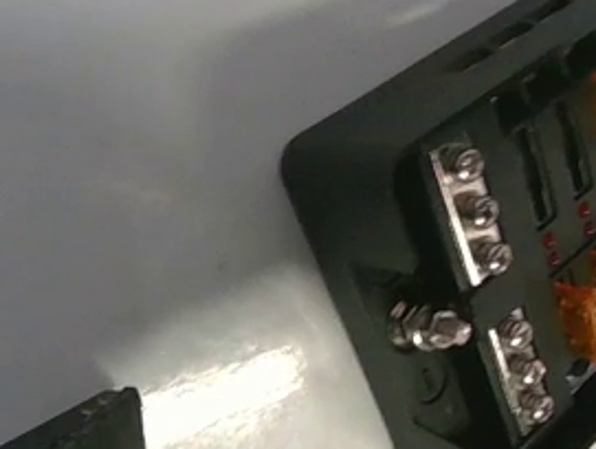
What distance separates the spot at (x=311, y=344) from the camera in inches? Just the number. 6.9
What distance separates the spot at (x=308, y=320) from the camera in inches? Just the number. 6.9
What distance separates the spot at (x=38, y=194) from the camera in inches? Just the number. 5.6
